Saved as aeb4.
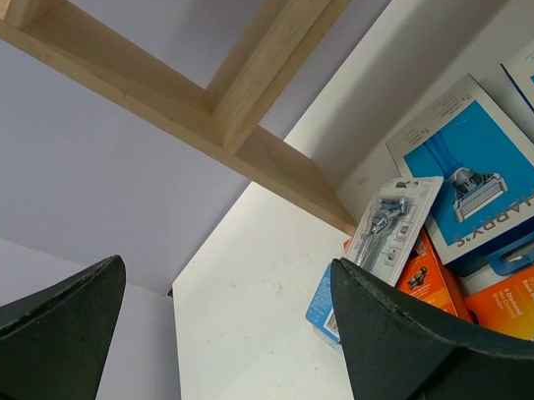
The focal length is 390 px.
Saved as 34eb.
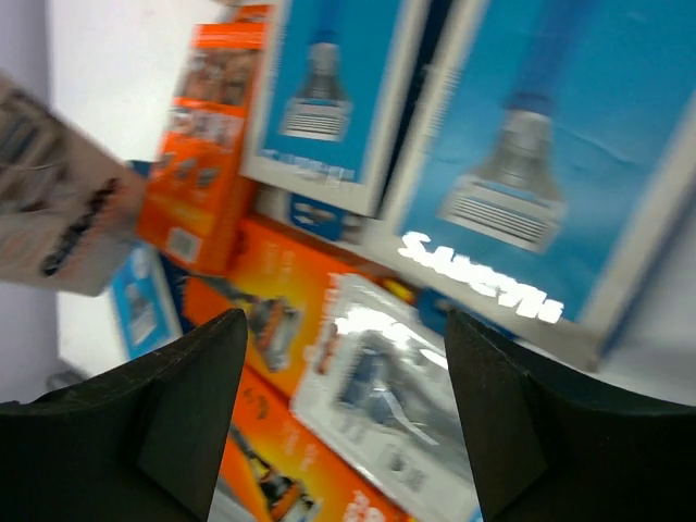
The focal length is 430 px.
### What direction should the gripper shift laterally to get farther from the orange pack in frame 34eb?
right

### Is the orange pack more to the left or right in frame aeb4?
right

